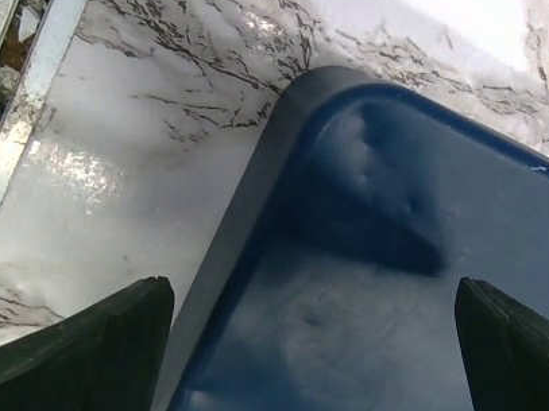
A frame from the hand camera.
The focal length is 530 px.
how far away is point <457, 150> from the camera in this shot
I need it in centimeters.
14.0 cm.
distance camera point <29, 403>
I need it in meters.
0.084 m.
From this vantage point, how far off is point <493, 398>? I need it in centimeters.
11.1 cm.
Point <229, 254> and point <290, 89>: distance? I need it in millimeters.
59 mm.
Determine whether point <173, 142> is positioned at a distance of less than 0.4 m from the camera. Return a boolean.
True
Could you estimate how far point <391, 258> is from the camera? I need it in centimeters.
14.9 cm.
